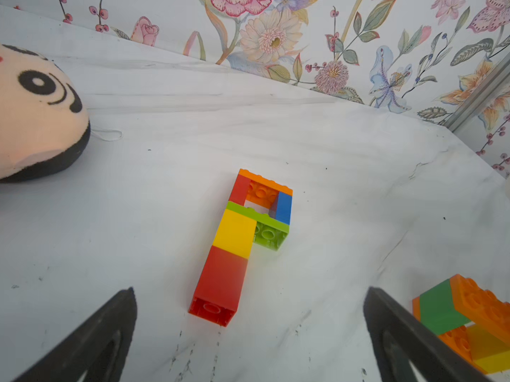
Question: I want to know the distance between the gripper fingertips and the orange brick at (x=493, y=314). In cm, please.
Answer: 22.2cm

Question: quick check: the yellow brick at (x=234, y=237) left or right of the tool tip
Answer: left

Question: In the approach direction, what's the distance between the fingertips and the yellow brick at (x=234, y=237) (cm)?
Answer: 9.1cm

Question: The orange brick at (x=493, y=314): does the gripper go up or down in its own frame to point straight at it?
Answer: down

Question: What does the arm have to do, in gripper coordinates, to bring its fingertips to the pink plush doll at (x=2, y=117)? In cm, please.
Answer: 16.8cm left, 4.4cm up and 9.6cm forward

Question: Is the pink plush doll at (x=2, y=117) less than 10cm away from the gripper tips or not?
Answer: no

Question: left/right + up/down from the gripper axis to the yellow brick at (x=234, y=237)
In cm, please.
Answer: 1.4cm left and 5.0cm down

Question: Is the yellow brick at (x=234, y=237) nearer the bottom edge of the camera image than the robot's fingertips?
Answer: no

